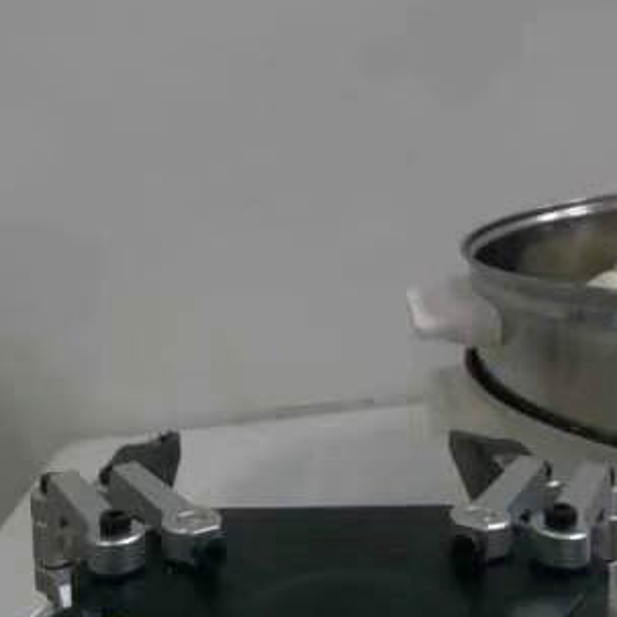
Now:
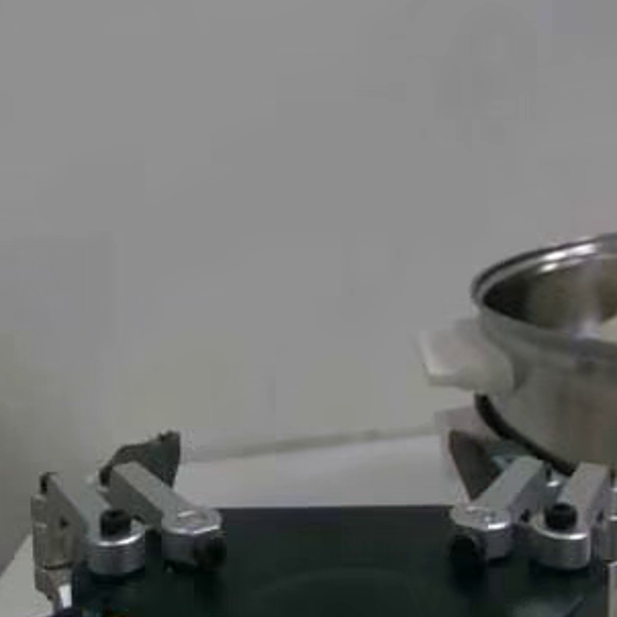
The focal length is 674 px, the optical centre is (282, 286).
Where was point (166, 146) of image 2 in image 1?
[161, 108]
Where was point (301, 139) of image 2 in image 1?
[297, 103]
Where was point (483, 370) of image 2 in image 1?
[471, 322]
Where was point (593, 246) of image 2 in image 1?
[588, 207]
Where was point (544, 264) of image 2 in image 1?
[537, 224]
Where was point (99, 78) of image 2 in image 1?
[93, 39]
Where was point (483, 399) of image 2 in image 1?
[471, 353]
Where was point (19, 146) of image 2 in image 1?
[13, 108]
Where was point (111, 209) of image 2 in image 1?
[106, 173]
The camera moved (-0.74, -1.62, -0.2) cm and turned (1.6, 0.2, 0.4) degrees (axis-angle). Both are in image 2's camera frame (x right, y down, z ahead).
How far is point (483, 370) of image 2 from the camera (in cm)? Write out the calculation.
Match in image 1: (471, 322)
Lens distortion: small
Without the rotation = (471, 322) rotated by (-1.6, -0.2, -0.4) degrees = (469, 340)
Shift in y = 340 - 370 = -30 px
Pixels from centre = 340 - 286 = 54 px
Depth = (focal length × move down - pixels from centre × move ahead) / shift = (674 × (-1.62) - 54 × (-0.2)) / (-30) = (-1091.88 - (-10.8)) / (-30) = -1081.08 / (-30) = 36.0 cm
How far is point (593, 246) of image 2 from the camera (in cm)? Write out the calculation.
Match in image 1: (588, 207)
Lens distortion: small
Without the rotation = (588, 207) rotated by (-1.6, -0.2, -0.4) degrees = (584, 224)
Shift in y = 224 - 246 = -22 px
Pixels from centre = 224 - 286 = -62 px
Depth = (focal length × move down - pixels from centre × move ahead) / shift = (674 × (-1.62) - (-62) × (-0.2)) / (-22) = (-1091.88 - 12.4) / (-22) = -1104.28 / (-22) = 50.2 cm
